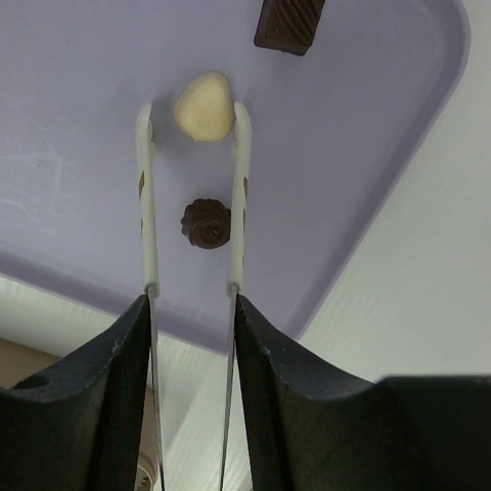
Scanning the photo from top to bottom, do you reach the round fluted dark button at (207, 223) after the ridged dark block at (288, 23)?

yes

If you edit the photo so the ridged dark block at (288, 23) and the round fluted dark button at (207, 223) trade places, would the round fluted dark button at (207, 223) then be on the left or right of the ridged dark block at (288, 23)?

right

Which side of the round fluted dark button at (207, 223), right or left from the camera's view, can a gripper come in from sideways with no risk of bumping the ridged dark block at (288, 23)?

left

